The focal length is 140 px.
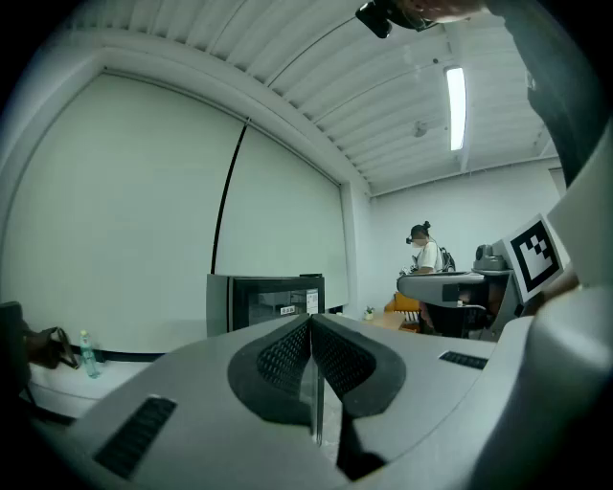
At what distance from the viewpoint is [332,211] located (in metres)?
2.038

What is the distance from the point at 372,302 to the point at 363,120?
2.701m

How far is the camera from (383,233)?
104.05 inches

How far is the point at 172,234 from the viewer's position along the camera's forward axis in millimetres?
711

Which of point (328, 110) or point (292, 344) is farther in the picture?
point (328, 110)

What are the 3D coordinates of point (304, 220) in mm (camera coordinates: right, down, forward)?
(-36, -269, 1594)

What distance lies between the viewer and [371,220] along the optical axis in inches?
105.58

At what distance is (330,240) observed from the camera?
74.75 inches

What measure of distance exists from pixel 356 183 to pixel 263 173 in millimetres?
1728

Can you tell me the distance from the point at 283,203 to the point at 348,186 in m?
1.336

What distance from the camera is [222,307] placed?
14.46 inches

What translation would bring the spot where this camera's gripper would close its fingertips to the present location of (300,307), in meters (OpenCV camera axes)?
(-0.033, 0.167, 0.369)

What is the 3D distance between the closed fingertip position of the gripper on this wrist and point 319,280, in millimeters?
476

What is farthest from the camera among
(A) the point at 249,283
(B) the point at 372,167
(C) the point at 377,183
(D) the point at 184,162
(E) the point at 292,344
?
(C) the point at 377,183

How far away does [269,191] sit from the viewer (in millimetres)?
1312

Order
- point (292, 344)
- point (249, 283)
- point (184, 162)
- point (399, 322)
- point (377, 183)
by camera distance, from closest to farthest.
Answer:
1. point (292, 344)
2. point (249, 283)
3. point (184, 162)
4. point (399, 322)
5. point (377, 183)

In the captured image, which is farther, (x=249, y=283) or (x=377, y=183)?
(x=377, y=183)

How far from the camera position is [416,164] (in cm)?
195.4

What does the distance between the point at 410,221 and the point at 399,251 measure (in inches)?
23.61

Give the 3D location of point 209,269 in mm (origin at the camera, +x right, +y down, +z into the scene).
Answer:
(-665, 168, 865)

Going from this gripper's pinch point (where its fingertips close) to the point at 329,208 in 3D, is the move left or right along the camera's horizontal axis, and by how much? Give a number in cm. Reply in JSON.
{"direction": "right", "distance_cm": 29.7}

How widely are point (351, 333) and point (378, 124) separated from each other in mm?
2240

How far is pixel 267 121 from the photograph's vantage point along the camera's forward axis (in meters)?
1.173

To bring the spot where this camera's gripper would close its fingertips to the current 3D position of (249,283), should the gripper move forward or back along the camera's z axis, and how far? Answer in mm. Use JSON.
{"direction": "forward", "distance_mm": 251}

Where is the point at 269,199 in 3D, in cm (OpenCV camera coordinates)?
(-35.6, -42.7, 130.6)

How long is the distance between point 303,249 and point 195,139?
54.99 inches

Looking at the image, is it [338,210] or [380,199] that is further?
[380,199]
